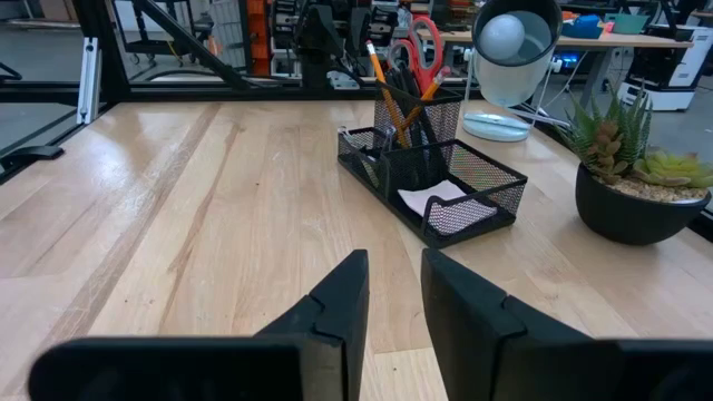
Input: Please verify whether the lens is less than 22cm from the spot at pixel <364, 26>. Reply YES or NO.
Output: NO.
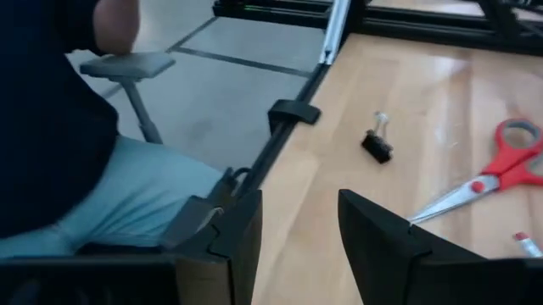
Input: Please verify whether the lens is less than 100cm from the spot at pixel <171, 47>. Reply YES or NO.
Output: NO.
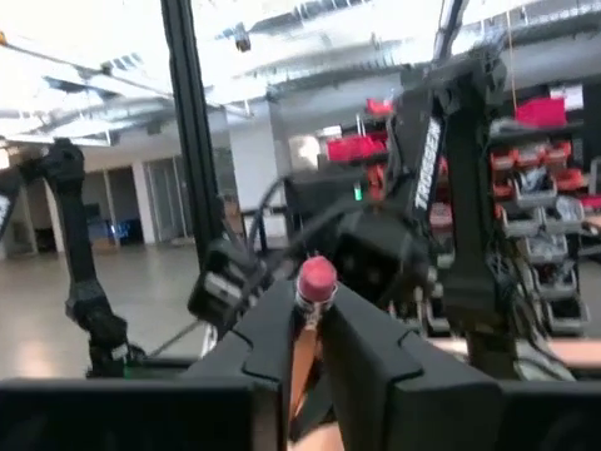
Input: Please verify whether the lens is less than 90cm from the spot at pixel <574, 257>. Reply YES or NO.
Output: NO.
